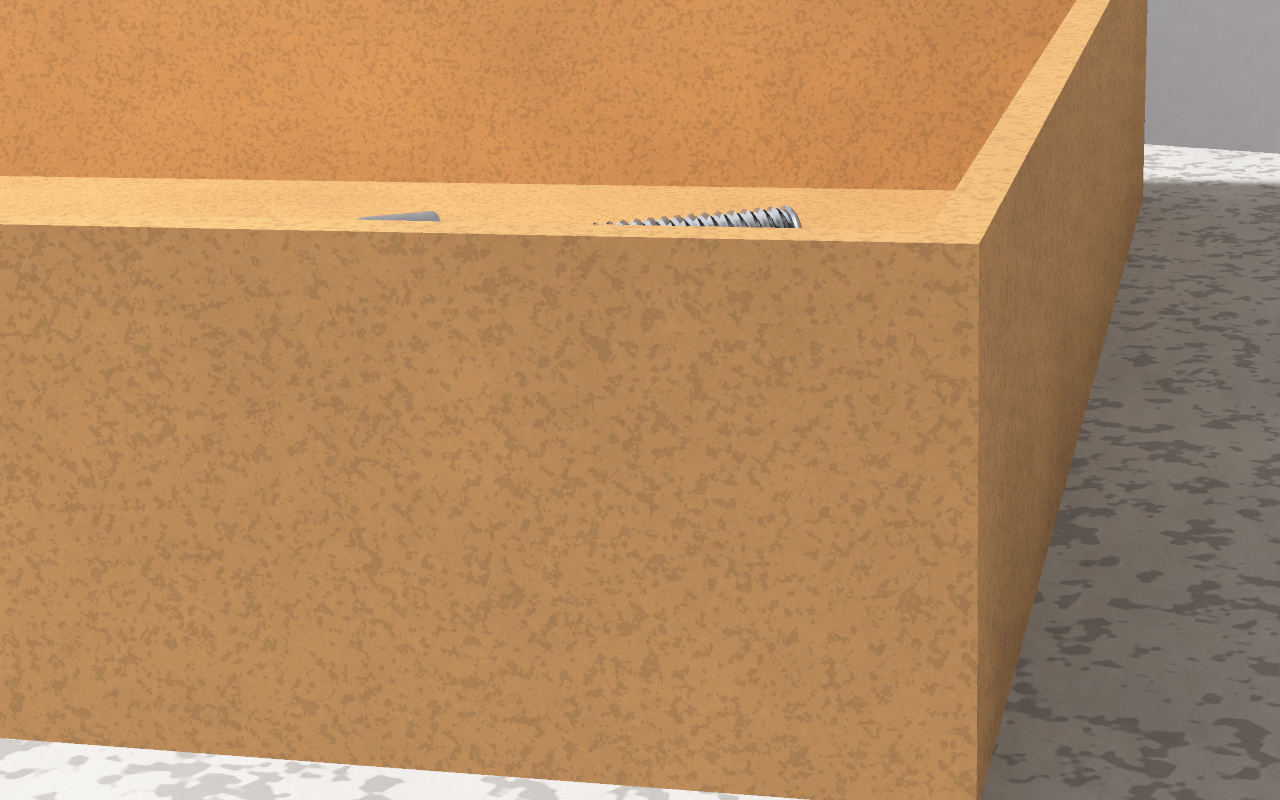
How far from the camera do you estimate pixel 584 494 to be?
12.57 inches

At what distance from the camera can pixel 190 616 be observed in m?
0.339

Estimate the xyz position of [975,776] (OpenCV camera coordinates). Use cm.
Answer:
(4.3, 4.8, 31.7)

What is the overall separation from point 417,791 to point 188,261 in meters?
0.077

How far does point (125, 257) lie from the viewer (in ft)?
1.070

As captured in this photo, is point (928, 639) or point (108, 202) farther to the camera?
point (108, 202)

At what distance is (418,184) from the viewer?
2.399ft

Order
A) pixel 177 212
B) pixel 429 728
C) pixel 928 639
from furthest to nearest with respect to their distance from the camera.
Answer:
pixel 177 212 → pixel 429 728 → pixel 928 639

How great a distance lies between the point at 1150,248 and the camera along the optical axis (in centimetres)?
63.0

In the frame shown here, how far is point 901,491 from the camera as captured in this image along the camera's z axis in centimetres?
30.9

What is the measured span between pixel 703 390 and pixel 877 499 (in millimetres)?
26

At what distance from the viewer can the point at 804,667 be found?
1.045ft

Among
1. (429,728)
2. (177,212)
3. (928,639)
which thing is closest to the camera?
(928,639)

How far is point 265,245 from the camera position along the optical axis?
12.63 inches

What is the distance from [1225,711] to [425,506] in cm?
11.6

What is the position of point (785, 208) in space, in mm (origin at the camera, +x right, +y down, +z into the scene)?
(33, -43, 557)

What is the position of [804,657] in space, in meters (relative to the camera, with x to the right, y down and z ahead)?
(0.021, 0.033, 0.318)

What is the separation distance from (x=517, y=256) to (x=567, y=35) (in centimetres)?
40.8

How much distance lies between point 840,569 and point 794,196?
15.35 inches

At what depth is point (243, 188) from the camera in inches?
28.91

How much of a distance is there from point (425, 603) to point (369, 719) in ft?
0.064

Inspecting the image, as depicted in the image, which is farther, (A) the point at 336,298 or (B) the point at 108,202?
(B) the point at 108,202
